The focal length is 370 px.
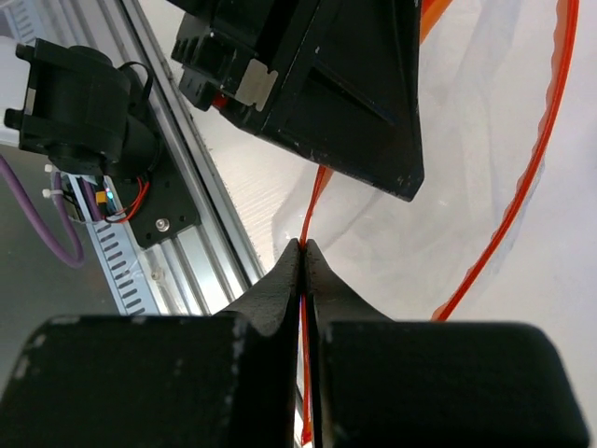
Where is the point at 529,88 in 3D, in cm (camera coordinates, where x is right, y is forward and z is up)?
(26.0, 37.9, 14.4)

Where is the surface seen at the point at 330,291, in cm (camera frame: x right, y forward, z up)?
(1.1, 10.1, -2.0)

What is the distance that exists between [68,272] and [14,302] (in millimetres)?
72

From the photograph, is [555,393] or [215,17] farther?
[215,17]

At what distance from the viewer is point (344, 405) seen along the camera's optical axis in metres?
0.029

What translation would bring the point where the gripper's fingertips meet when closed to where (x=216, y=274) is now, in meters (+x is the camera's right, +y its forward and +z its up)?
(-0.078, 0.223, -0.039)

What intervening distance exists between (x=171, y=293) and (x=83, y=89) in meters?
0.208

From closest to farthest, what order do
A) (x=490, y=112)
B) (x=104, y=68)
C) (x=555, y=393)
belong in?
(x=555, y=393), (x=104, y=68), (x=490, y=112)

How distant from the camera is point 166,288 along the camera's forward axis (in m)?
0.378

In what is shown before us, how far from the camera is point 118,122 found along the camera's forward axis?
30.5cm

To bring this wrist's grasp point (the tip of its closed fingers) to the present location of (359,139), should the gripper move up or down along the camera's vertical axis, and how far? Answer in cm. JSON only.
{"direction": "up", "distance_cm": 5.0}

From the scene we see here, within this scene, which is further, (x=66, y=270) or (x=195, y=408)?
(x=66, y=270)

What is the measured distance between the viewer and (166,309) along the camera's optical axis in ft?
1.239

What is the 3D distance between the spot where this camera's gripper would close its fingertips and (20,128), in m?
0.237

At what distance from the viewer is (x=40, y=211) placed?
16.53 inches

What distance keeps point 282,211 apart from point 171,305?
0.154 meters

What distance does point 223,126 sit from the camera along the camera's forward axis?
16.04 inches

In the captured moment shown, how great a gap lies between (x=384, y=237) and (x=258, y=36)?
29.0cm

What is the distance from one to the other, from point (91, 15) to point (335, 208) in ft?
1.305

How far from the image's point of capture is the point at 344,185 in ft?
1.247

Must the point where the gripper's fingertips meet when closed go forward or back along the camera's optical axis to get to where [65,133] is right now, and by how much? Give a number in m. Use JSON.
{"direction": "forward", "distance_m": 0.121}

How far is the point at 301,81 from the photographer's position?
0.114 meters

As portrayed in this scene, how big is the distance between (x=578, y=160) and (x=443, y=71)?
170 mm

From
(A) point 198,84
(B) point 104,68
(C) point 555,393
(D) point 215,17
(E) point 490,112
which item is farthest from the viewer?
(E) point 490,112

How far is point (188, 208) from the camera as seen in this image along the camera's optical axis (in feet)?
1.249

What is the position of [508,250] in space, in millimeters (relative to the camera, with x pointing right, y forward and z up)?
(218, 351, -30)

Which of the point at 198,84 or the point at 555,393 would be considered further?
the point at 198,84
